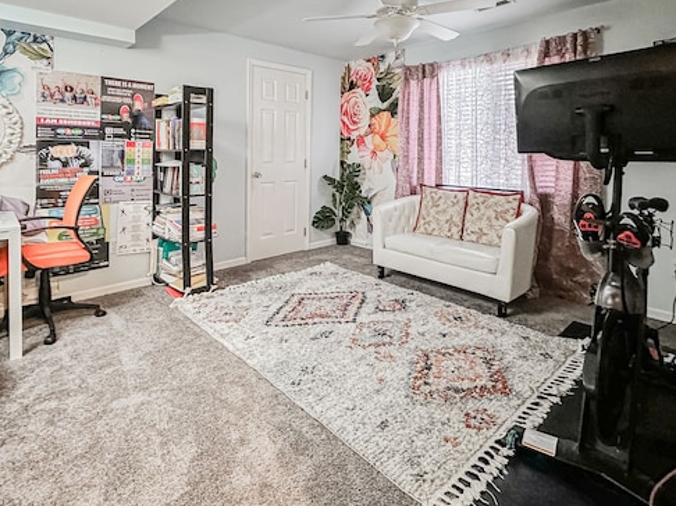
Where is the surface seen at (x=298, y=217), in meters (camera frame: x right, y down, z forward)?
(-0.48, -0.43, 5.09)

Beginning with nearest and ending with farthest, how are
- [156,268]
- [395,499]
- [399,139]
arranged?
[395,499] < [156,268] < [399,139]

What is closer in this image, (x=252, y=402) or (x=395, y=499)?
(x=395, y=499)

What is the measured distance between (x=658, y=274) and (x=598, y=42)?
1826 millimetres

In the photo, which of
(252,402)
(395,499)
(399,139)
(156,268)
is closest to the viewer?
(395,499)

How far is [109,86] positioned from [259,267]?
6.91ft

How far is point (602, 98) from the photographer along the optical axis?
1.45 metres

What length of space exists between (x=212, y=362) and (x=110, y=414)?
2.00ft

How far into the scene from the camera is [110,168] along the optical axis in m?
3.46

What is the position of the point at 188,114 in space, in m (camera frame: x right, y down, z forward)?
(-1.18, -1.09, 3.28)

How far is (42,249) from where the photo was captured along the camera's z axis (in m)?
2.76

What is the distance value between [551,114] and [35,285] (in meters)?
3.58

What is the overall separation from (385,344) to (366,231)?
2.82 meters

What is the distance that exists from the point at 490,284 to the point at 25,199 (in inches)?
139

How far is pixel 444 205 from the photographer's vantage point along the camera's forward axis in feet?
13.1

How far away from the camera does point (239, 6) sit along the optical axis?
3.27 meters

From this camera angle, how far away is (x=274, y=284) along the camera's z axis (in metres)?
3.81

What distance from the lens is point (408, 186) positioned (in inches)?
182

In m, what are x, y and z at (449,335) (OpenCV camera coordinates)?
(0.73, 0.54, 2.81)

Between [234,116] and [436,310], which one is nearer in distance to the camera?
[436,310]

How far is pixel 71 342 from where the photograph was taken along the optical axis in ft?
8.62

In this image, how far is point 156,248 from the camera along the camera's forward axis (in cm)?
378
